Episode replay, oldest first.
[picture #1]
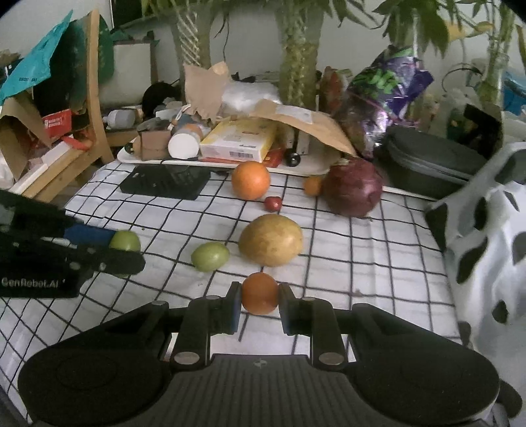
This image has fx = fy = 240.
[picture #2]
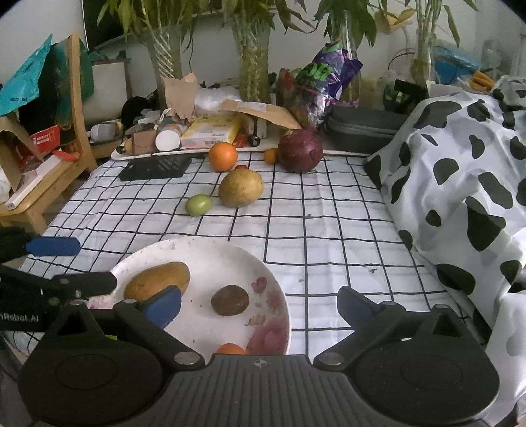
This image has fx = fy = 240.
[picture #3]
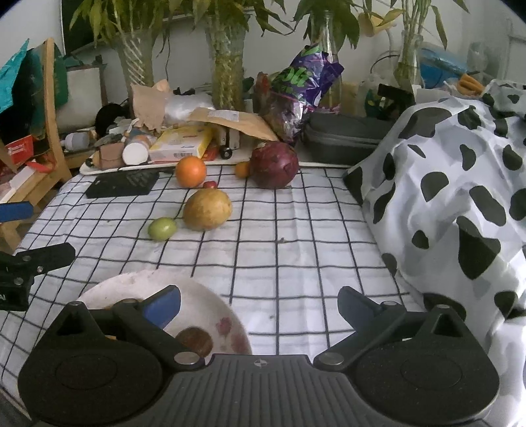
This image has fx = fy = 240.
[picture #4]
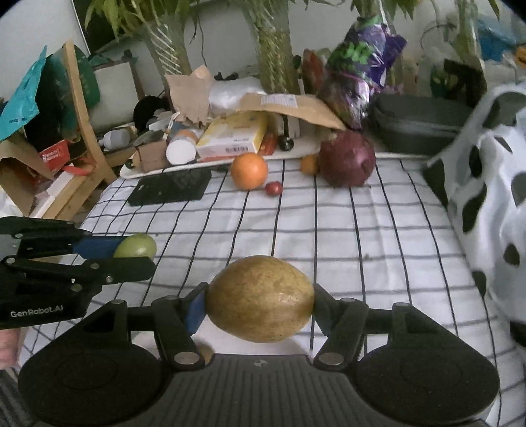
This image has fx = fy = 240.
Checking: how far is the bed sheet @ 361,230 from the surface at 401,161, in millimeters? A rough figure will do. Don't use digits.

one hundred sixty-four millimetres

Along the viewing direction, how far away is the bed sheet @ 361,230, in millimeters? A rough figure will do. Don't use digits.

two hundred sixty millimetres

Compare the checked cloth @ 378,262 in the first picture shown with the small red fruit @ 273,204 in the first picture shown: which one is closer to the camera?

the checked cloth

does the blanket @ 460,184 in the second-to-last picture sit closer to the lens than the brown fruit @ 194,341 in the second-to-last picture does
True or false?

false

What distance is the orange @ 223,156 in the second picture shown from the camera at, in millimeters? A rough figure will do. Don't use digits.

four hundred one millimetres

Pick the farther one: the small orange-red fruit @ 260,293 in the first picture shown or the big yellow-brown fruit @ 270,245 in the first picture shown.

the big yellow-brown fruit

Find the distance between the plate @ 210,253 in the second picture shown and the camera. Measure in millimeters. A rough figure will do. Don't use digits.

two hundred sixty-two millimetres

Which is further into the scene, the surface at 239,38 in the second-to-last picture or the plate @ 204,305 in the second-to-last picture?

the surface at 239,38 in the second-to-last picture

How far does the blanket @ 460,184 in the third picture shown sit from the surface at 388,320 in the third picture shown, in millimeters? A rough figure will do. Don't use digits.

three hundred thirteen millimetres

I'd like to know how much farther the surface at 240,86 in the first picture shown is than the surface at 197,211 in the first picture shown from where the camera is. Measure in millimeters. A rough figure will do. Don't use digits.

one hundred forty-two millimetres

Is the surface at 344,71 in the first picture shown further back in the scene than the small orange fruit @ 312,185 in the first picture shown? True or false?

true

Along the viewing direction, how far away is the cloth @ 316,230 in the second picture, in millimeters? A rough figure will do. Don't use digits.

three hundred nine millimetres

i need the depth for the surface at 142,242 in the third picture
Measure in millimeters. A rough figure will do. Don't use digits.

three hundred three millimetres

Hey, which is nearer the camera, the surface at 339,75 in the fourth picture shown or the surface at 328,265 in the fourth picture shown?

the surface at 328,265 in the fourth picture shown

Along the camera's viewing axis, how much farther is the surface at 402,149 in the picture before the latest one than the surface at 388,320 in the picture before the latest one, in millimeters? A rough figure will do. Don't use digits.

two hundred twenty-three millimetres

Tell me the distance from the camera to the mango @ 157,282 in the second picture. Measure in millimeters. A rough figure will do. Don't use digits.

two hundred thirteen millimetres

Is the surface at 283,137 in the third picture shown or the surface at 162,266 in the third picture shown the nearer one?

the surface at 162,266 in the third picture shown

